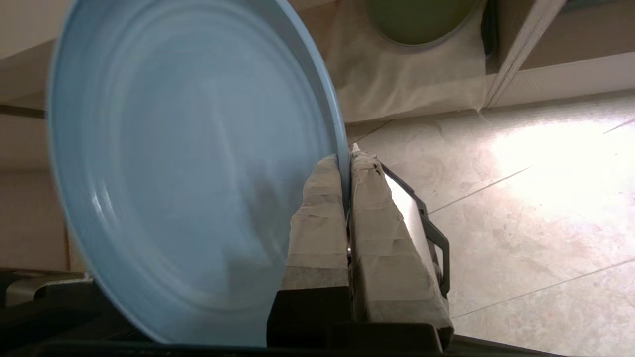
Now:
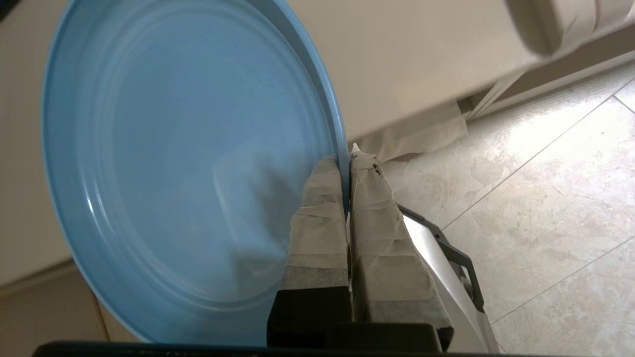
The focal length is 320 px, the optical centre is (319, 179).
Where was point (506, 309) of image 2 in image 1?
[468, 308]
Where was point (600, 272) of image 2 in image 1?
[571, 293]
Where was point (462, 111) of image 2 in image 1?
[487, 70]
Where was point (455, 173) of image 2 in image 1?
[457, 161]
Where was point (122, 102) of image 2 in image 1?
out of view
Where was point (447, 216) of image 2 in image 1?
[437, 202]
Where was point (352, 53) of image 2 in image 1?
out of view
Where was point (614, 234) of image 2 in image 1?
[597, 258]
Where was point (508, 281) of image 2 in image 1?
[478, 281]
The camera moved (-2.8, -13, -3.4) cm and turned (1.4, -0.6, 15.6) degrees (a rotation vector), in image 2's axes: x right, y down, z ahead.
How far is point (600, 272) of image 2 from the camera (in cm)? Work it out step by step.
Match in image 1: (571, 293)
Lens distortion: small
Corrected for the turn = (571, 293) rotated by (-1.4, 0.6, -15.6) degrees = (601, 229)
Shift in y = 229 - 272 = -43 px
Pixels from centre = 229 - 179 = 50 px
Depth = (focal length * move down - pixels from centre * move ahead) / shift = (320 * (-13) - 50 * (-3.4)) / (-43) = (-4160 - (-170)) / (-43) = -3990 / (-43) = 92.8 cm
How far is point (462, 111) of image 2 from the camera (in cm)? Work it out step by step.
Match in image 1: (487, 70)
Lens distortion: small
Corrected for the turn = (487, 70) rotated by (-1.4, 0.6, -15.6) degrees = (455, 37)
Shift in y = 37 - 111 = -74 px
Pixels from centre = 37 - 179 = -142 px
Depth = (focal length * move down - pixels from centre * move ahead) / shift = (320 * (-13) - (-142) * (-3.4)) / (-74) = (-4160 - 482.8) / (-74) = -4642.8 / (-74) = 62.7 cm
